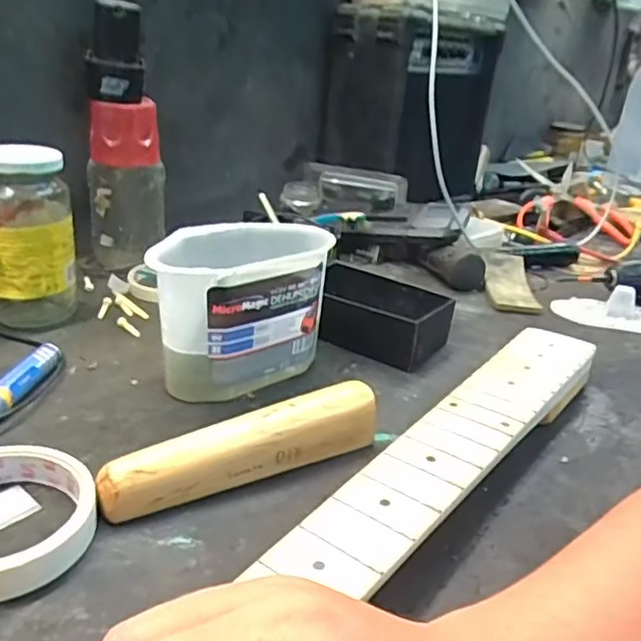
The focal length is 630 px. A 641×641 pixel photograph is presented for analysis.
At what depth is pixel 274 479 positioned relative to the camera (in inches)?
14.28

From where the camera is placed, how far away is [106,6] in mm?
546

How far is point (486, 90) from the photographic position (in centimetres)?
94.4

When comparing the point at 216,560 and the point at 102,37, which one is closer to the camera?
the point at 216,560

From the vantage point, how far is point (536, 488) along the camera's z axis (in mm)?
381

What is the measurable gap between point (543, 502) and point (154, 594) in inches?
8.83

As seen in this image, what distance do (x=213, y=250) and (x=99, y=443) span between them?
0.525 ft

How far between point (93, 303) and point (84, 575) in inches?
12.84

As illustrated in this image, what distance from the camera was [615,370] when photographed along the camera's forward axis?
53.1cm

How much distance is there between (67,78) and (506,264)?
0.49 meters

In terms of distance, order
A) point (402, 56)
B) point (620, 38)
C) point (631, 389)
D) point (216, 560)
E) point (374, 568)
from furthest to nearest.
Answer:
point (620, 38), point (402, 56), point (631, 389), point (216, 560), point (374, 568)

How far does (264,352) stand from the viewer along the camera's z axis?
44.2cm

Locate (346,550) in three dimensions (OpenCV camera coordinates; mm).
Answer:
(12, 104, 283)

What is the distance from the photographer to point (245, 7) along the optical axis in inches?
27.25

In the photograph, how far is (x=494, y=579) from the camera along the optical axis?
0.31 metres

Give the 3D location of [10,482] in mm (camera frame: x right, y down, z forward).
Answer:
(-172, 90, 342)

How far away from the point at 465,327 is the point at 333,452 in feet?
0.85

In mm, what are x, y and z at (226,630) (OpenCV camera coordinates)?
(-25, 83, 166)

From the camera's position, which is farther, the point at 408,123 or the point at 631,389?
the point at 408,123

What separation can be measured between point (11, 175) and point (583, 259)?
650 millimetres

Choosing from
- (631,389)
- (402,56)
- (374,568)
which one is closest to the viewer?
(374,568)

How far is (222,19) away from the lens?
2.229ft

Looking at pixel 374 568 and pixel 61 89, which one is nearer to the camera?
pixel 374 568
